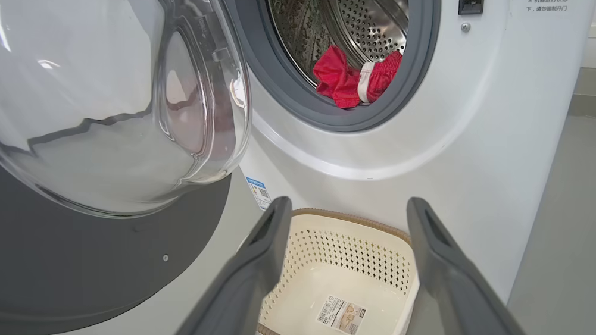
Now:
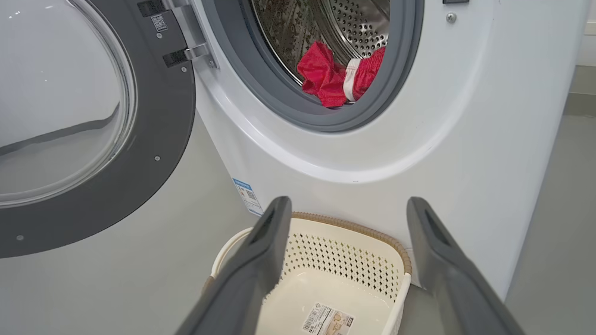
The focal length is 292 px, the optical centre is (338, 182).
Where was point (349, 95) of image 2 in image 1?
[363, 97]
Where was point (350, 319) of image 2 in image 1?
[363, 310]
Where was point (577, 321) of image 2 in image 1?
[579, 311]
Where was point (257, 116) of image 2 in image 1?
[273, 116]
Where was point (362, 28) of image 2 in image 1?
[370, 32]
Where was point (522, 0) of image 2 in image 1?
[531, 13]
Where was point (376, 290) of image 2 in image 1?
[387, 283]
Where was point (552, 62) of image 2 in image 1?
[558, 69]
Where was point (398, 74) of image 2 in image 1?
[414, 78]
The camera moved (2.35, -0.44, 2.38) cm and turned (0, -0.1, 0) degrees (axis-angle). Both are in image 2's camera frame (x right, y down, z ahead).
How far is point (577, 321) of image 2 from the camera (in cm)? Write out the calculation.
In image 1: (579, 311)
Lens distortion: too large to triangulate
Estimated depth: about 43.8 cm
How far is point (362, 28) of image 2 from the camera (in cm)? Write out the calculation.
In image 1: (370, 32)
Lens distortion: small
Corrected for the turn = (370, 32) rotated by (0, 0.1, 0) degrees = (371, 32)
Parallax in x = 371 - 362 = 9 px, too small to triangulate
Estimated depth: about 69.4 cm
